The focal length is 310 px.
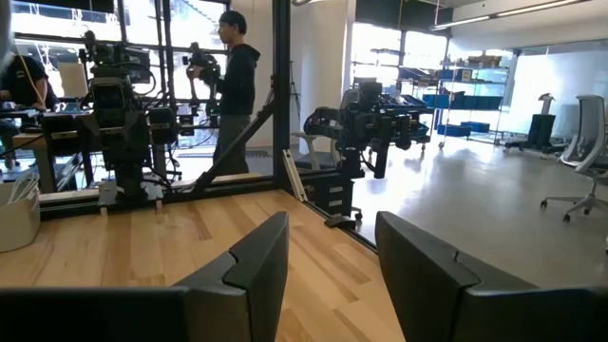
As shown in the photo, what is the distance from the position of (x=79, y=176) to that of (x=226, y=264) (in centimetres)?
320.2

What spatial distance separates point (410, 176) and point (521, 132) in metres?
2.399

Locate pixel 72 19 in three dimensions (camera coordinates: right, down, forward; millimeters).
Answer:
(-2850, -1887, 3718)

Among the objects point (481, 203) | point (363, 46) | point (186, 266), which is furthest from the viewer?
point (363, 46)

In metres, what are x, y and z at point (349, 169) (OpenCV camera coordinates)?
(0.129, -0.013, 0.928)

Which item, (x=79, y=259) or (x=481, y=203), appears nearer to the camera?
(x=79, y=259)

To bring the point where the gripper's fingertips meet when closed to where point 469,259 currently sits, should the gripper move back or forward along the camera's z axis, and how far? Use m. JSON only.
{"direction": "back", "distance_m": 0.040}

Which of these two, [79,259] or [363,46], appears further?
[363,46]

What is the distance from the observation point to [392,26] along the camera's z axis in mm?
4999

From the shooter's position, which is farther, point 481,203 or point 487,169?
point 487,169

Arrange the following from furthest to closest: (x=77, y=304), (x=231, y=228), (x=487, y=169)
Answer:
1. (x=487, y=169)
2. (x=231, y=228)
3. (x=77, y=304)

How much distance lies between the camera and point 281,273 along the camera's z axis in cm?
8.9

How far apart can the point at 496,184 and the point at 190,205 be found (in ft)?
13.607

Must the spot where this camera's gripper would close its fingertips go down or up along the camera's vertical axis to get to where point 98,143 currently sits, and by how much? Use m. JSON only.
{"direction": "up", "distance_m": 0.068}

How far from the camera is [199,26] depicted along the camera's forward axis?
4183 mm

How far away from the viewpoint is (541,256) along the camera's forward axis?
222.0 cm

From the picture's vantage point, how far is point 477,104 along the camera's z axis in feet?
16.506

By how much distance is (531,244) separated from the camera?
238.8 cm

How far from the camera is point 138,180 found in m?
0.669

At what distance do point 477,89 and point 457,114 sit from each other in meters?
0.482

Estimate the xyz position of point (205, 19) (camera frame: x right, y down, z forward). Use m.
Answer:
(-1.378, -2.121, 4.198)

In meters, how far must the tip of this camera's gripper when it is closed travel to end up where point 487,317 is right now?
0.063

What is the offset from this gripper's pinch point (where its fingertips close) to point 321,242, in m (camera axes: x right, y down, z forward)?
(0.017, 0.103, 0.438)

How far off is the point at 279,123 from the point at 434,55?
5197mm

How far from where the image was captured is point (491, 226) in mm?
2671

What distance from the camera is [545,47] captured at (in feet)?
15.277

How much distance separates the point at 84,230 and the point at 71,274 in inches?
6.13
